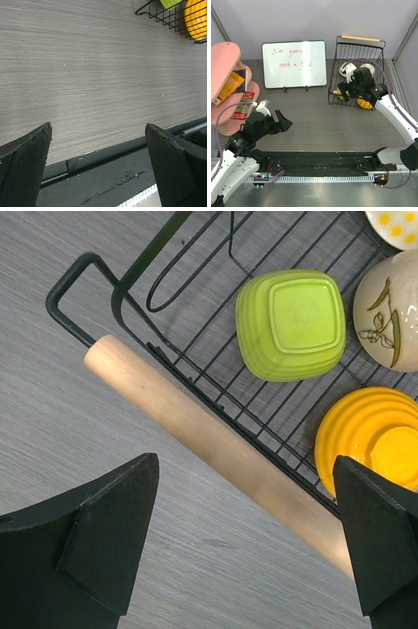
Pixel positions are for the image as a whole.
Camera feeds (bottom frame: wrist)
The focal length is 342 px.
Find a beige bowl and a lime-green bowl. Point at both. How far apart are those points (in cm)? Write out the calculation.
Beige bowl: pixel (416, 307), depth ≈ 28.5 cm
Lime-green bowl: pixel (290, 324), depth ≈ 28.1 cm
Offset across the image ≈ 10.8 cm
Depth offset = 28.5 - 28.1 = 0.4 cm
Distance = √(offset across the image² + depth offset²) = √(10.8² + 0.4²) = 10.8 cm
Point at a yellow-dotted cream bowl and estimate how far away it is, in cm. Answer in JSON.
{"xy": [416, 225], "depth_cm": 32.2}
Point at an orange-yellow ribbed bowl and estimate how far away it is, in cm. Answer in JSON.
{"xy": [375, 438], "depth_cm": 30.2}
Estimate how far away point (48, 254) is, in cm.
31.5
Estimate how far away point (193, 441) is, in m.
0.151
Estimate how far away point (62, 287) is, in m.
0.143
